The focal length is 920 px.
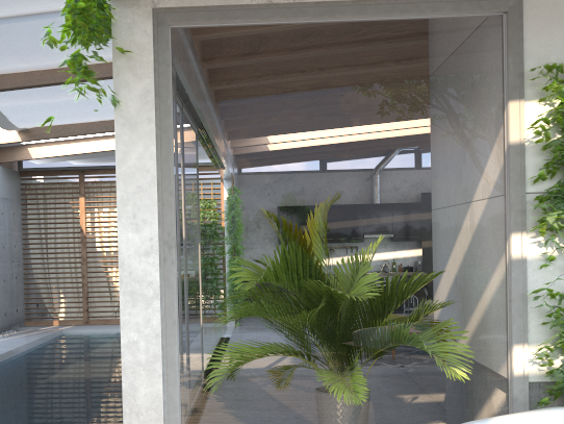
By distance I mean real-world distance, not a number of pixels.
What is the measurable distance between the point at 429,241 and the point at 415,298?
0.29m

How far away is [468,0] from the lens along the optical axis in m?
4.69

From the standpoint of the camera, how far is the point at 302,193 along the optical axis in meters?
4.68

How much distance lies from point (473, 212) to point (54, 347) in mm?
11028

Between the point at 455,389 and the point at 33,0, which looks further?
the point at 33,0

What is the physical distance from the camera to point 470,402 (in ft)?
15.3

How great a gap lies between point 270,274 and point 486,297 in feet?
3.57

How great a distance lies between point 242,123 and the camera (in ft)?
15.4

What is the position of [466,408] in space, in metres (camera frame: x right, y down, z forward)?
(0.93, 0.99, 4.65)

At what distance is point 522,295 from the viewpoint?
4.64 metres

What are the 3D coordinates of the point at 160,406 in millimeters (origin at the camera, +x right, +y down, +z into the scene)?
(-609, 980, 4568)

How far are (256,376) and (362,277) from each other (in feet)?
2.40

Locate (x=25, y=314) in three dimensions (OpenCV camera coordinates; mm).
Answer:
(-5124, 2031, 18069)

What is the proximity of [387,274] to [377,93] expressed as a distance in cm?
91

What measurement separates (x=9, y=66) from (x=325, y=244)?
5.96 m

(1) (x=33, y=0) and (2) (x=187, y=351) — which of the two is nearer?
(2) (x=187, y=351)

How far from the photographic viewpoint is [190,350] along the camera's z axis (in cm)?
464

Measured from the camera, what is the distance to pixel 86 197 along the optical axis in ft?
59.5

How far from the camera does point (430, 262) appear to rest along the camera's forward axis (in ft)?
15.3

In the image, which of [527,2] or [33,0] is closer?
[527,2]

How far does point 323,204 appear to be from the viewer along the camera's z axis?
468cm
